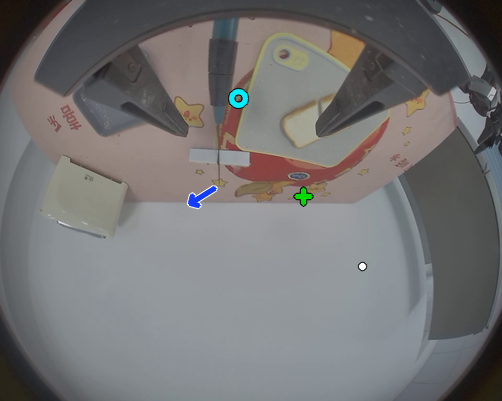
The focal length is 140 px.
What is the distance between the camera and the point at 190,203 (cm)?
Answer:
45.5 centimetres
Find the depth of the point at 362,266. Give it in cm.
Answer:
46.6 centimetres
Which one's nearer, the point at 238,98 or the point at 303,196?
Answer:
the point at 238,98
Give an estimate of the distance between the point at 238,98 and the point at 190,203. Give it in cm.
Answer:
38.5 centimetres
